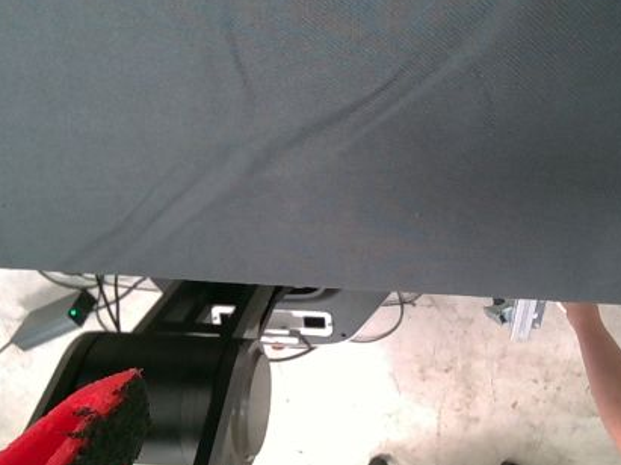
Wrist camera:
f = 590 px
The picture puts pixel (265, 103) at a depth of 19.4 centimetres.
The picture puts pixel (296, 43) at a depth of 18.1 centimetres.
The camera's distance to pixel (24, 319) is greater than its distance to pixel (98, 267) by 123.8 centimetres.
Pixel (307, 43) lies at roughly 18.1 centimetres from the camera.
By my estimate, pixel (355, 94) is 18.7 centimetres from the camera.
